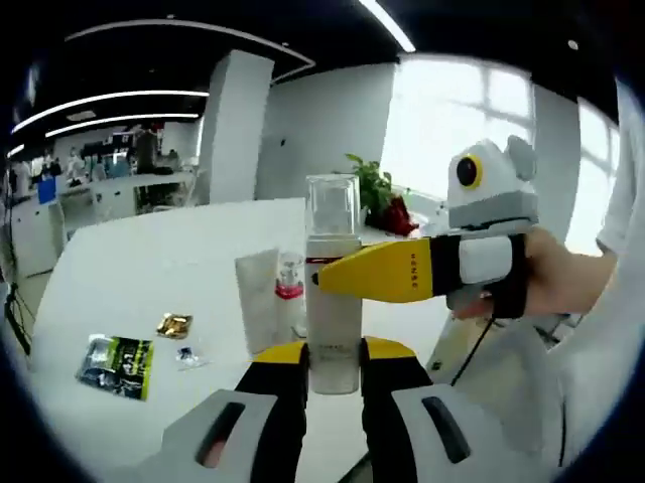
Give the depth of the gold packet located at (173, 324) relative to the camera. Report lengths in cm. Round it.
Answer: 29cm
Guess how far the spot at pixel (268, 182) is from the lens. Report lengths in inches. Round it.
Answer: 142in
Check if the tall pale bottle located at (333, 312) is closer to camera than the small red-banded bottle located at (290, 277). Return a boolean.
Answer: true
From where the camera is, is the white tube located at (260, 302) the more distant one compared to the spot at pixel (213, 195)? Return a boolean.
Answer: false
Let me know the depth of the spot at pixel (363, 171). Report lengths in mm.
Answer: 988mm
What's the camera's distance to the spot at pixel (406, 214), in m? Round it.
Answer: 1.07m
